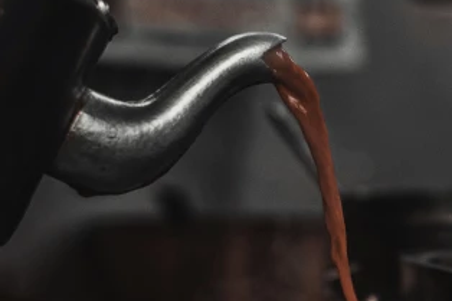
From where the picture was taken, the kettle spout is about 1072mm away.
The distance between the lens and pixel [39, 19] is 1002mm.
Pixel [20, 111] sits 1013mm from the camera.
